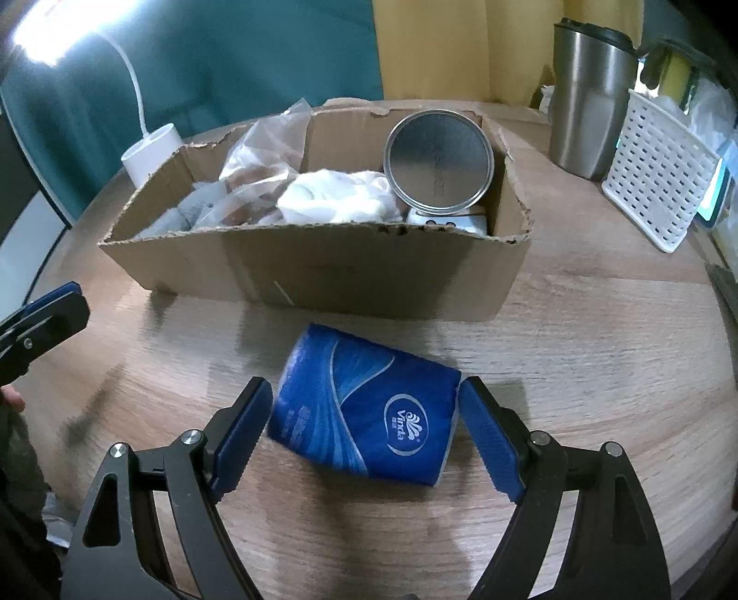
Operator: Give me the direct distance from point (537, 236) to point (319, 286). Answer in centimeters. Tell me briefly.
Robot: Taking depth into account, point (537, 236) and point (319, 286) are 15.3 cm apart.
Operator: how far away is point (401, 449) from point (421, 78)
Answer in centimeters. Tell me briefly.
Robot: The actual distance between point (421, 78) and point (401, 449) is close to 44.3 cm.
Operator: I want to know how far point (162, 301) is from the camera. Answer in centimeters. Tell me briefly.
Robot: The camera is separated from point (162, 301) by 18.1 cm.
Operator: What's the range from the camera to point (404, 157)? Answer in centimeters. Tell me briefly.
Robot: The distance between the lens and point (404, 157) is 12.4 cm.
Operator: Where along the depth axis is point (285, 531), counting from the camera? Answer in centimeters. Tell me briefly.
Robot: Point (285, 531) has a depth from the camera of 9.6 cm.
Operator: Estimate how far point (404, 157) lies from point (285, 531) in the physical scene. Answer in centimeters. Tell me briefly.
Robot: Straight-line distance, point (285, 531) to point (404, 157): 18.7 cm.
